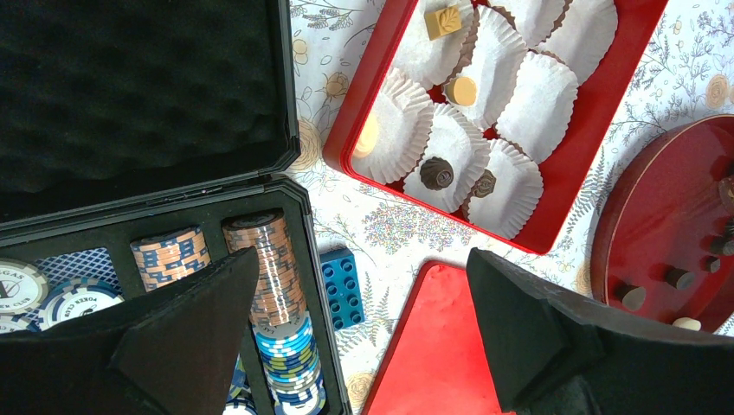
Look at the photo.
1. What about the red box seen at column 564, row 169, within 20 in of the jaw tips? (yes/no)
yes
2. From the wrist camera view, is the grey-brown chocolate seen at column 436, row 170 on the gripper's left side? (yes/no)
no
3. Along the approach axis only, how far from the fingertips to the grey-brown chocolate seen at column 436, row 170? Round it.
6 in
